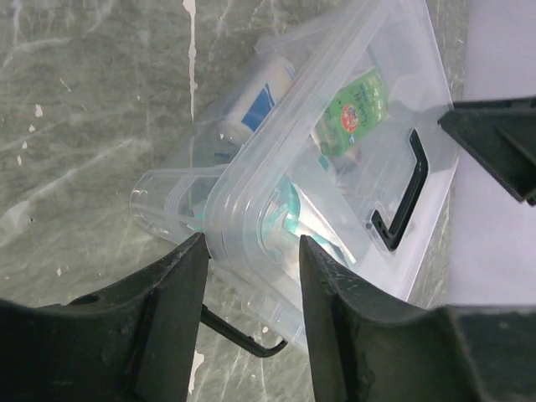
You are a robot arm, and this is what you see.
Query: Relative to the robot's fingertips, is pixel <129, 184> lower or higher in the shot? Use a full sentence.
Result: In the shot, pixel <129, 184> appears higher than the robot's fingertips.
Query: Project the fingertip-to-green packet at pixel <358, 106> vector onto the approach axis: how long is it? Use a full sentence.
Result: Only counting the approach direction, the green packet at pixel <358, 106> is forward of the fingertip plane by 8.0 cm.
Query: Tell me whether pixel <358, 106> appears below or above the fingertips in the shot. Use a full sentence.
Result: Pixel <358, 106> appears above the fingertips in the shot.
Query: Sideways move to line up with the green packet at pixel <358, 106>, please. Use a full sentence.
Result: The side-to-side move that centers the gripper on the green packet at pixel <358, 106> is 4.9 cm to the right.
